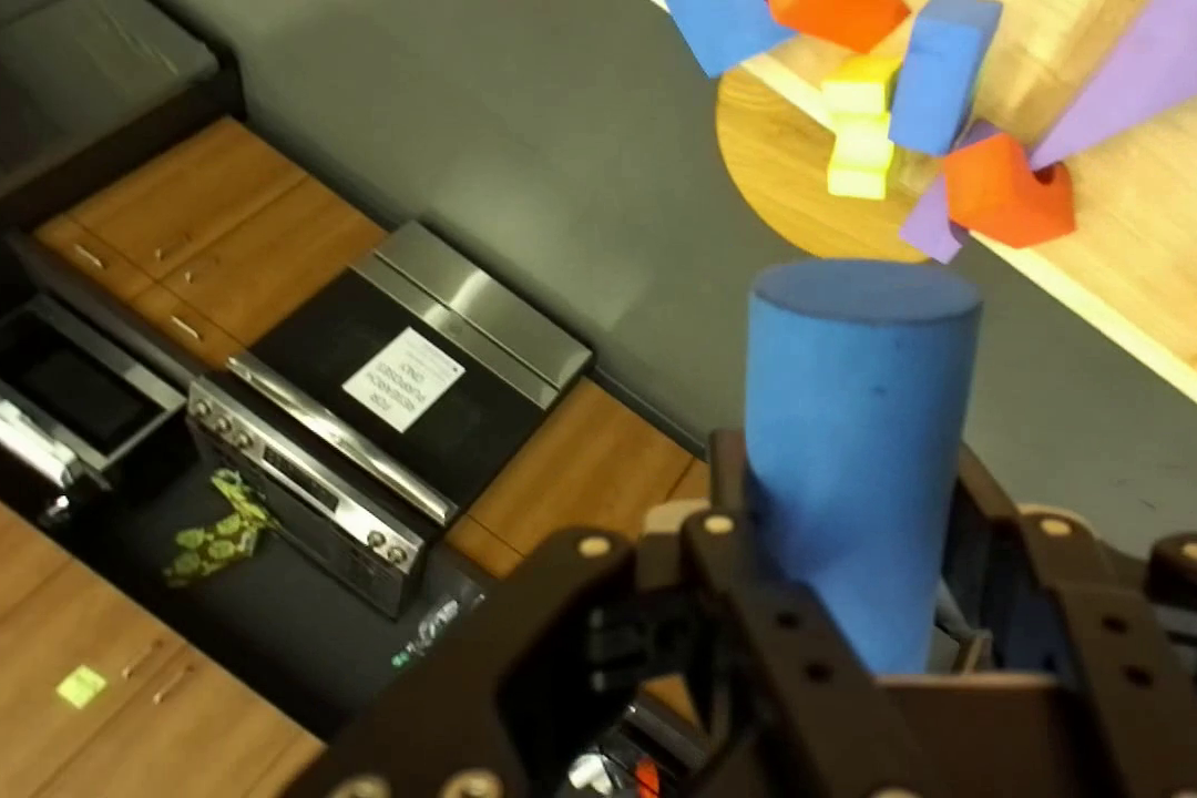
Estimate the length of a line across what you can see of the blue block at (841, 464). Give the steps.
Actual size ≈ 3.6 cm
Edge pixels: (747, 455), (954, 475)
Size in pixels = √((954 − 747)² + (475 − 455)²) = 208 px
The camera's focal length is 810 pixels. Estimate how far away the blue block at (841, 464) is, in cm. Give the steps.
Distance from the camera = focal length × actual size / size in pixels = 810 × 3.6 / 208 = 14.0 cm
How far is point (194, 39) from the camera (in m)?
2.60
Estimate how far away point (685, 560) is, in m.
0.12
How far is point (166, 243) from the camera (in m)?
2.46
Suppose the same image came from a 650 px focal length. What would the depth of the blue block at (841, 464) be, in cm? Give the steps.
Distance from the camera = focal length × actual size / size in pixels = 650 × 3.6 / 208 = 11.2 cm
